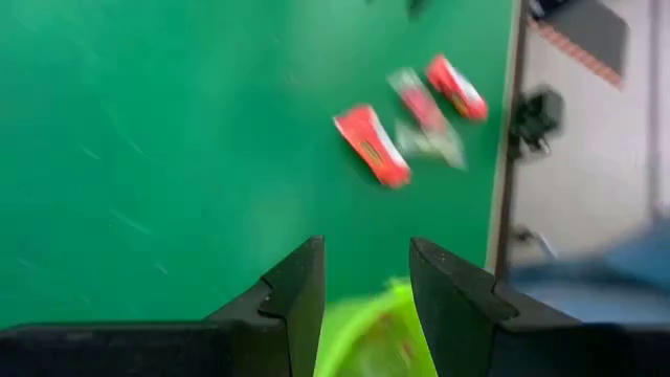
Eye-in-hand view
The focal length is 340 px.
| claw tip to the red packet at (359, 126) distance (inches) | 8.5 |
